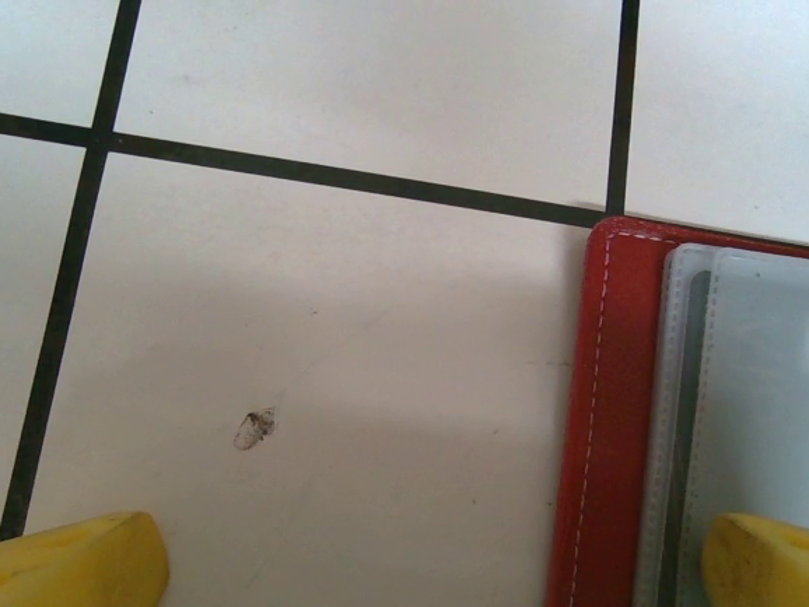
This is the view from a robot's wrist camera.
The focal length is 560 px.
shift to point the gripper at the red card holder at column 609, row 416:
Right by 3 centimeters, up by 2 centimeters
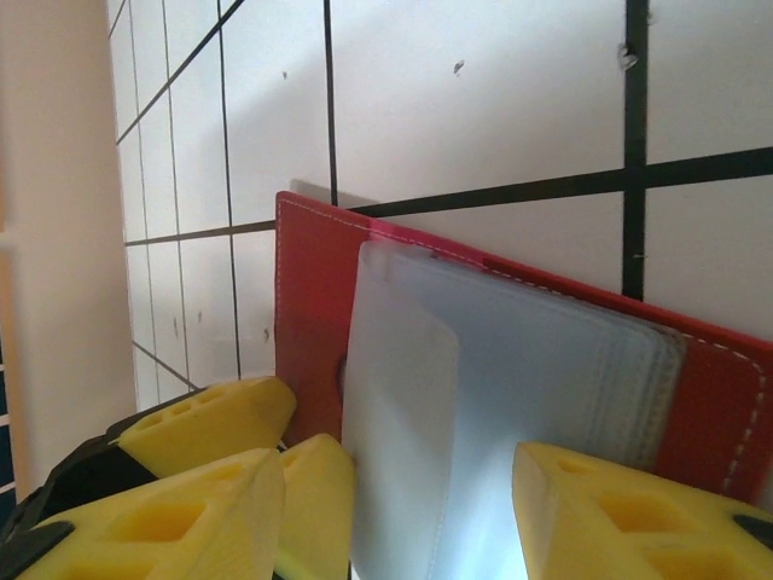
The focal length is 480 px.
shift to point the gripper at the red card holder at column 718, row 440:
Right by 5 centimeters, up by 2 centimeters
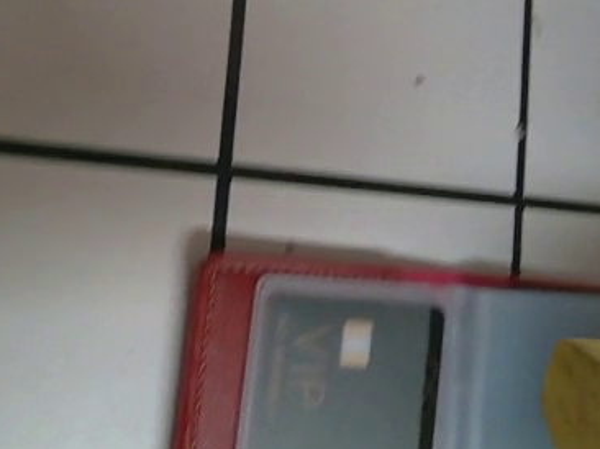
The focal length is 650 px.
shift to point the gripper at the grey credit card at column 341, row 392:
Right by 3 centimeters, down by 6 centimeters
